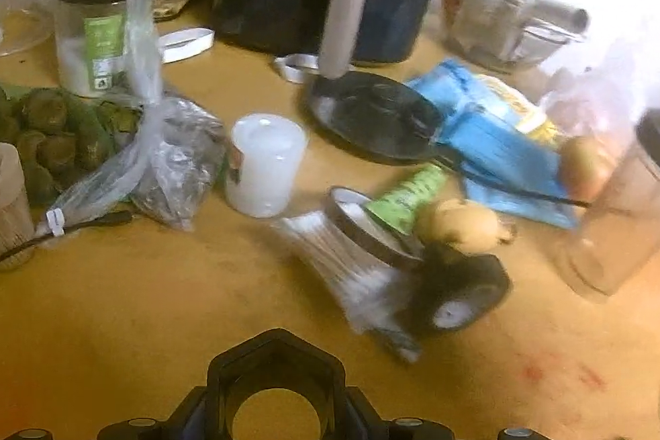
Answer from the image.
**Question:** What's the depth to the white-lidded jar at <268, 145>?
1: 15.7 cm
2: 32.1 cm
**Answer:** 2

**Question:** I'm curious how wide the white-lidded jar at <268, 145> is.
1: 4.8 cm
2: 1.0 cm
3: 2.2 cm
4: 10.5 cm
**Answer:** 1

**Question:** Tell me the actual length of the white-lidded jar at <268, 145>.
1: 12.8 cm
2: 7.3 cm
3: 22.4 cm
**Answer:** 2

